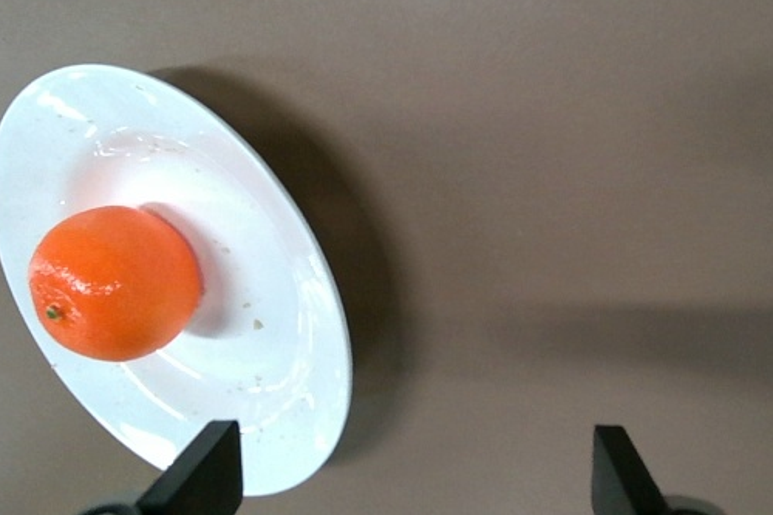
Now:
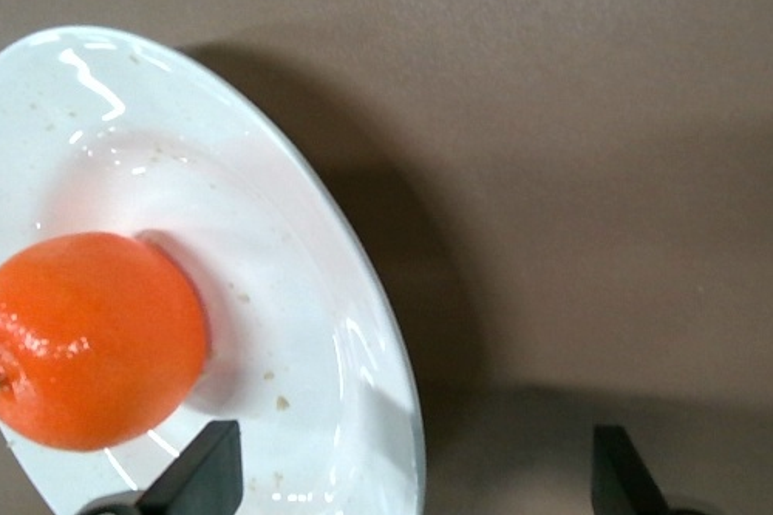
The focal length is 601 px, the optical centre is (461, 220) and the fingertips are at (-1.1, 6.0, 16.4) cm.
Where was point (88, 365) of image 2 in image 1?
[120, 299]
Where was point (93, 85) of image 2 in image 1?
[103, 102]
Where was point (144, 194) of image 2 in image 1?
[146, 176]
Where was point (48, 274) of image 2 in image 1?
[85, 238]
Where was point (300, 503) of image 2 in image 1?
[275, 391]
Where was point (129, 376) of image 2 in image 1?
[147, 306]
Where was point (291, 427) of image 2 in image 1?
[265, 341]
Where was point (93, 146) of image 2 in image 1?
[106, 142]
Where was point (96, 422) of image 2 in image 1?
[127, 339]
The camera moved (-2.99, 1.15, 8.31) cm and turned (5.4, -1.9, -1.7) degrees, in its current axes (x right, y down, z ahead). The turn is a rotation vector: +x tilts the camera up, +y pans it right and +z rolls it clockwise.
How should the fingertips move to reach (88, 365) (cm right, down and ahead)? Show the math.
In image 1: (120, 299)
Lens distortion: small
With the camera's turn undone = (120, 299) rotated by (-5.4, 1.9, 1.7) degrees = (138, 346)
Shift in x = 138 − 88 = 50 px
Pixels from centre = 138 − 461 = -323 px
Depth = (focal length × move right − pixels from centre × move ahead) / shift = (601 × (-2.99) − (-323) × 8.31) / 50 = (-1796.99 − (-2684.13)) / 50 = 887.14 / 50 = 17.7 cm
Right of the camera ≈ -11.2 cm
Down from the camera ≈ 4.3 cm
Offset = (right, down, depth) − fingertips = (-11.2, 4.3, 17.7) − (-1.1, 6.0, 16.4) = (-10.1, -1.7, 1.3) cm
Between the fingers? no
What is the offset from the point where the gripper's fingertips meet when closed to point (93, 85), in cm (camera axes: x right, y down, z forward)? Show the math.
In image 1: (103, 102)
Lens distortion: small
With the camera's turn undone = (103, 102) rotated by (-5.4, 1.9, 1.7) degrees = (137, 152)
Shift in y = 152 − 85 = 67 px
Pixels from centre = 152 − 220 = -68 px
Depth = (focal length × move down − pixels from centre × move ahead) / shift = (601 × 1.15 − (-68) × 8.31) / 67 = (691.15 − (-565.08)) / 67 = 1256.23 / 67 = 18.7 cm
Right of the camera ≈ -11.6 cm
Down from the camera ≈ -4.3 cm
Offset = (right, down, depth) − fingertips = (-11.6, -4.3, 18.7) − (-1.1, 6.0, 16.4) = (-10.5, -10.3, 2.3) cm
Between the fingers? no
